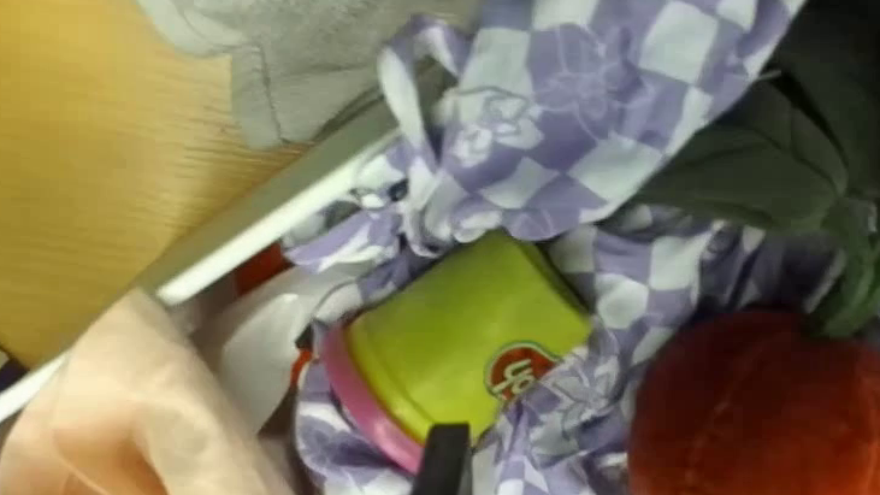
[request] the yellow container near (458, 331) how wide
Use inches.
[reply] 1.5 inches
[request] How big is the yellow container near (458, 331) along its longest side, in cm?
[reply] 6.1 centimetres
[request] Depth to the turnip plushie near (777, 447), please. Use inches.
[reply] 8.0 inches
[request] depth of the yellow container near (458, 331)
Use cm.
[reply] 21.3 centimetres
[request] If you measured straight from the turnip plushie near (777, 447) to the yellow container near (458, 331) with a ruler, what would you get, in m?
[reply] 0.080 metres
